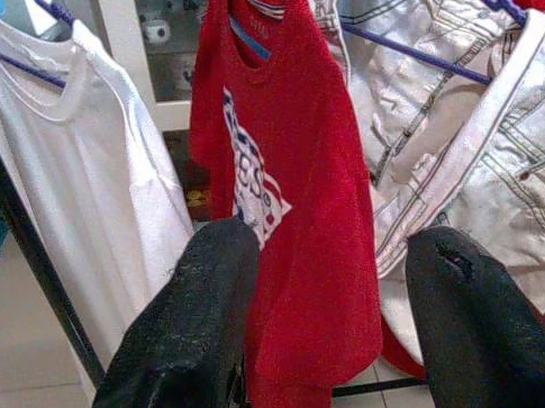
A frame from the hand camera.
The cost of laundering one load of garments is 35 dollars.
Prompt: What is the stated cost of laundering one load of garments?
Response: 35 dollars

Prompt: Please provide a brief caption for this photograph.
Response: Clothes on hangers before an open gripper

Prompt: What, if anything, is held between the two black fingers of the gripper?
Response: The gripper does not appear to be holding anything, as its fingers are open in front of the hanging clothes.

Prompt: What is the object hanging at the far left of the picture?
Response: It is a white shirt on a hanger.

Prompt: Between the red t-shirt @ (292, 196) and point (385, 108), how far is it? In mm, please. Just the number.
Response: 158

